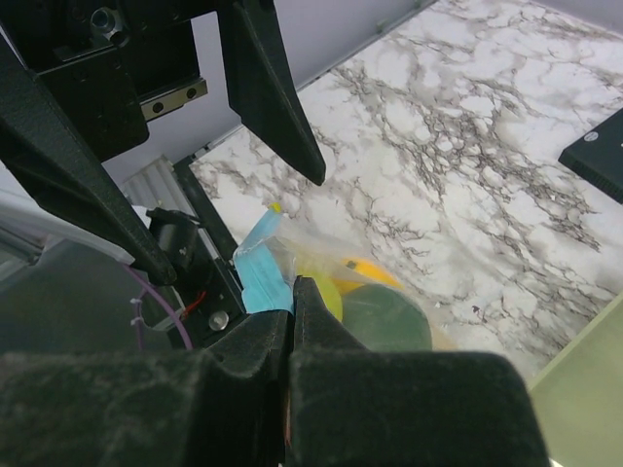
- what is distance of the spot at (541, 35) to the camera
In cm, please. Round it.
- Around 66 cm.
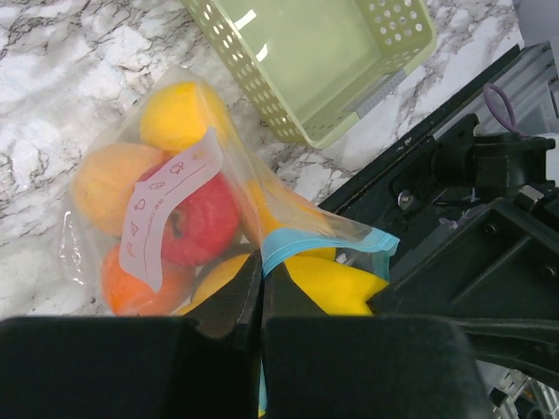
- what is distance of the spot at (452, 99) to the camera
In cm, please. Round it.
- Around 52 cm.
